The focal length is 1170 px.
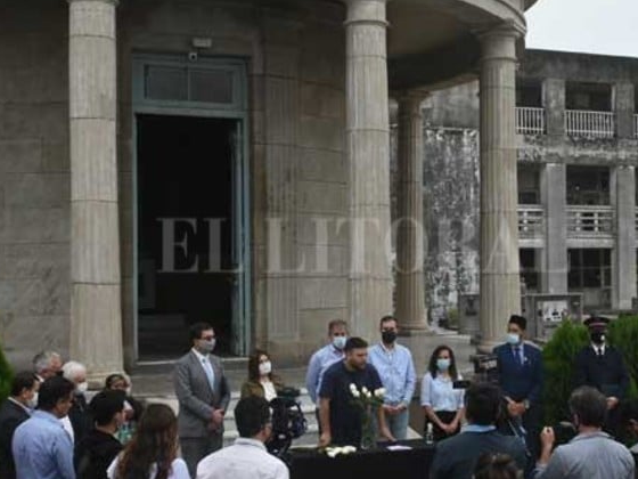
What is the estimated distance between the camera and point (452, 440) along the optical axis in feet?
23.0

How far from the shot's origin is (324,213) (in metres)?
18.5

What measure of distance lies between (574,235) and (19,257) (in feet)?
106

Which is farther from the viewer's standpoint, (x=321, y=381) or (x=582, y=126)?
(x=582, y=126)

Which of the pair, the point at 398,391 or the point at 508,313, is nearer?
the point at 398,391

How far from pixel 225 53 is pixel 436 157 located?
24474 millimetres

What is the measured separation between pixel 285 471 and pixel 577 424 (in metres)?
1.85

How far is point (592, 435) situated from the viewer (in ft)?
22.2

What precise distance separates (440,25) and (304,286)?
500 centimetres

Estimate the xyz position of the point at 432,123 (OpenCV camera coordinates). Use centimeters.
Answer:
(398, -406, 4102)

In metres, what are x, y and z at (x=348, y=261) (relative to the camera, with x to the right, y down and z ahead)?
(0.45, 0.34, 18.01)

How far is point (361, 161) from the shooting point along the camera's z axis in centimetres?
1527

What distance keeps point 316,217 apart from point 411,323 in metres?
5.28

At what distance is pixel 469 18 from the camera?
17706mm

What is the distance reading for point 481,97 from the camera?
18.6 meters

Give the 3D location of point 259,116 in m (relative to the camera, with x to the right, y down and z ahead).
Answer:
(-0.89, -1.84, 17.63)

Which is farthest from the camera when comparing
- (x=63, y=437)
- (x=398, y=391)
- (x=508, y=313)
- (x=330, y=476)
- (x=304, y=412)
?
(x=508, y=313)

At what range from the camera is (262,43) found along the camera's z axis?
1760 centimetres

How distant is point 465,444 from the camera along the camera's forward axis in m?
6.93

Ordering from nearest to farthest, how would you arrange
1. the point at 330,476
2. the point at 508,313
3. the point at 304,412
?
the point at 330,476 < the point at 304,412 < the point at 508,313

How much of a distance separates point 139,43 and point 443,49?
269 inches

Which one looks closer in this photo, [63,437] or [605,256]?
[63,437]

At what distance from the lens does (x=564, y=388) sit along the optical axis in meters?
13.6
